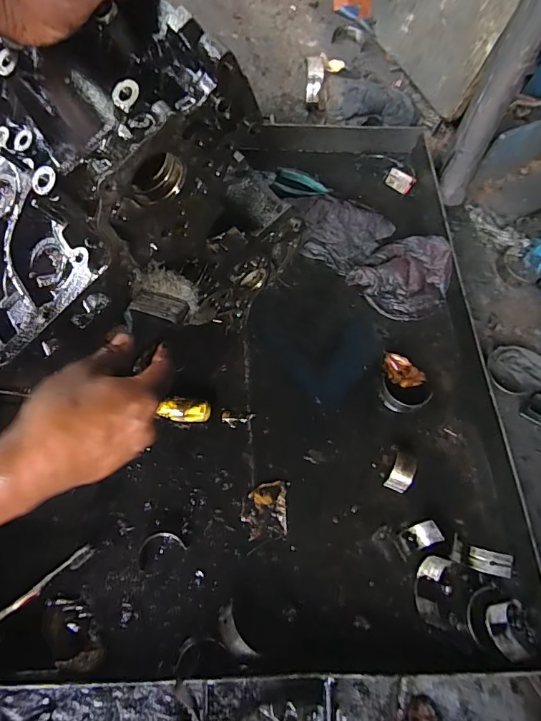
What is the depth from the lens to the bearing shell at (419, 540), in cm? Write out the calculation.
Opposite edges: (401, 544), (439, 529)
Actual span across the view ≈ 5.0 cm
Apparent span = sqrt((439 - 401)^2 + (544 - 529)^2) = 41 px
Focal length ≈ 440 px
Distance = focal length * actual span / apparent span = 440 * 5.0 / 41 = 53.7 cm
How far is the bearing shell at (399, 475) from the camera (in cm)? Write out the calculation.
Opposite edges: (409, 456), (394, 491)
Actual span across the view ≈ 5.0 cm
Apparent span = sqrt((409 - 394)^2 + (491 - 456)^2) = 38 px
Distance = focal length * actual span / apparent span = 440 * 5.0 / 38 = 57.9 cm
